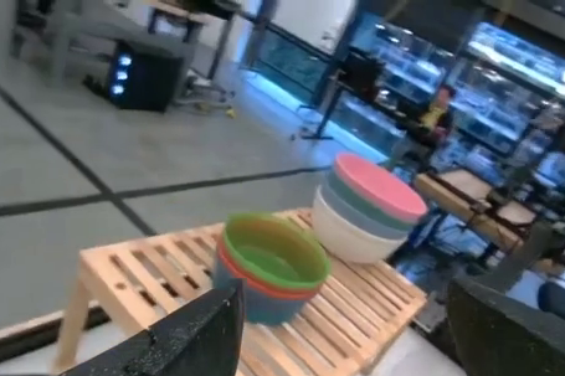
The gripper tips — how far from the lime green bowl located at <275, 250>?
13.8 inches.
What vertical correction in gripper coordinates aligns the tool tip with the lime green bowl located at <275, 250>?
Down by 4.9 inches.
